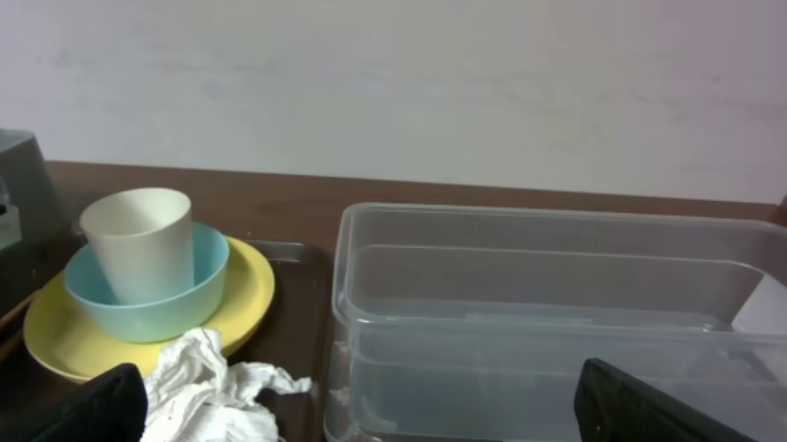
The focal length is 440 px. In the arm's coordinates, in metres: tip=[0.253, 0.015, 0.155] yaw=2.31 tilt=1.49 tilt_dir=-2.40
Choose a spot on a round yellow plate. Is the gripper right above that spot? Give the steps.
Round yellow plate: pixel (69, 345)
Going straight down, the gripper lands: below the picture
Gap right in the picture ~ -0.202 m
Gap up in the picture ~ 0.168 m
Picture right, in the arm's axes = (cos(yaw), sin(yaw)) = (cos(2.31), sin(2.31)) = (-0.674, 0.739)
Picture up, in the arm's axes = (-sin(yaw), cos(yaw)) = (-0.739, -0.674)
Move = gap right * picture right + gap up * picture up = -0.202 * (-0.674, 0.739) + 0.168 * (-0.739, -0.674) = (0.012, -0.263) m
Goal = tip + move = (0.253, 0.015) + (0.012, -0.263) = (0.265, -0.248) m
Length of the move = sqrt(0.012**2 + (-0.263)**2) = 0.263 m
Lined up (within 0.02 m)? 0.263 >= 0.02, so no
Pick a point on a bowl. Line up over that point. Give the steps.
Bowl: pixel (147, 322)
Going straight down, the gripper lands: below the picture
Gap right in the picture ~ -0.139 m
Gap up in the picture ~ 0.166 m
Picture right, in the arm's axes = (cos(yaw), sin(yaw)) = (cos(2.31), sin(2.31)) = (-0.674, 0.739)
Picture up, in the arm's axes = (-sin(yaw), cos(yaw)) = (-0.739, -0.674)
Move = gap right * picture right + gap up * picture up = -0.139 * (-0.674, 0.739) + 0.166 * (-0.739, -0.674) = (-0.029, -0.215) m
Goal = tip + move = (0.253, 0.015) + (-0.029, -0.215) = (0.224, -0.200) m
Length of the move = sqrt((-0.029)**2 + (-0.215)**2) = 0.217 m
Lined up already (within 0.02 m)? 0.217 >= 0.02, so no
